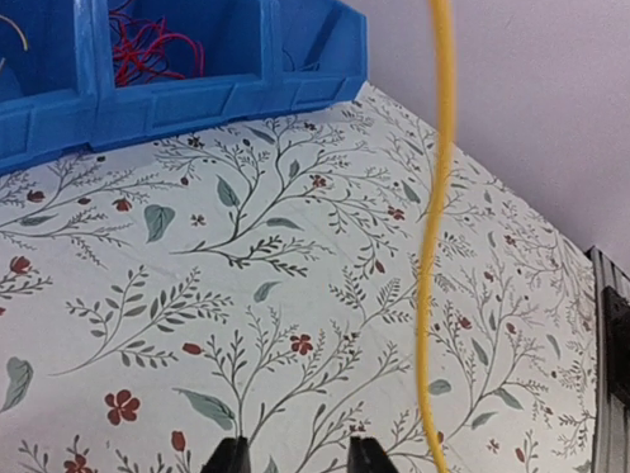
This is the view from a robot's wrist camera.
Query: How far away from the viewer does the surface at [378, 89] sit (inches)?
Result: Around 25.9 in
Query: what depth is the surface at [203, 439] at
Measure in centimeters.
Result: Around 17.5 cm
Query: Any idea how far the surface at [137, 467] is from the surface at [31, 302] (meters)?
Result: Around 0.096 m
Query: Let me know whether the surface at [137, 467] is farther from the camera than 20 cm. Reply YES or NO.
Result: NO
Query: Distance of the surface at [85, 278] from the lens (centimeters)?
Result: Around 20.4 cm
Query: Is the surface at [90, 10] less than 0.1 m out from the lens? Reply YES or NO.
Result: NO
